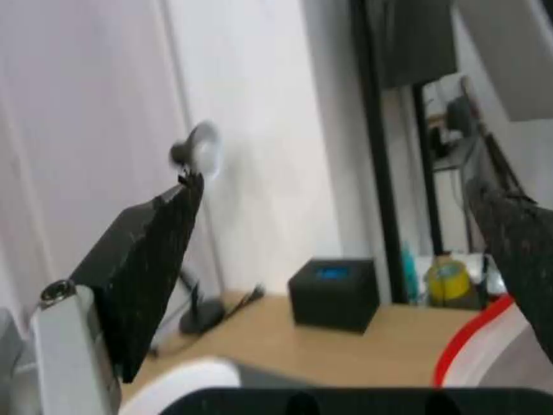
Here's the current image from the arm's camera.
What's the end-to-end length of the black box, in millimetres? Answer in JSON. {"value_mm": 228}
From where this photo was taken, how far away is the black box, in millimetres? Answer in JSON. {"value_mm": 742}
